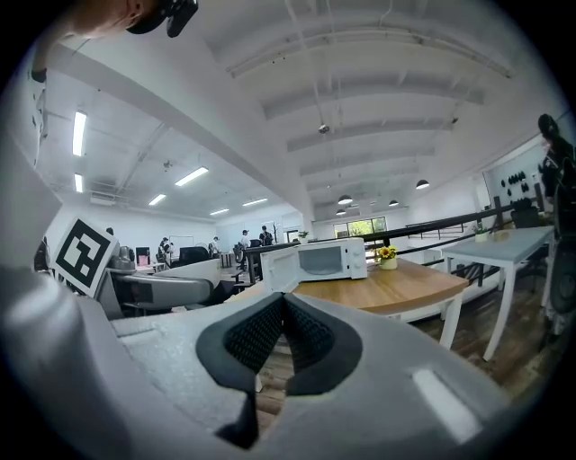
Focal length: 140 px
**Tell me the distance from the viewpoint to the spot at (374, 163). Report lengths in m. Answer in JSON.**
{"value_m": 4.15}

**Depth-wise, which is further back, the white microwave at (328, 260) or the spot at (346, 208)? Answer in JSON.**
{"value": "spot at (346, 208)"}

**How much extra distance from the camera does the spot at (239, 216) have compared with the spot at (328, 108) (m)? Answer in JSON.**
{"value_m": 3.87}

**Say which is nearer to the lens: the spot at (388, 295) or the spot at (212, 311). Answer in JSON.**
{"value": "spot at (212, 311)"}

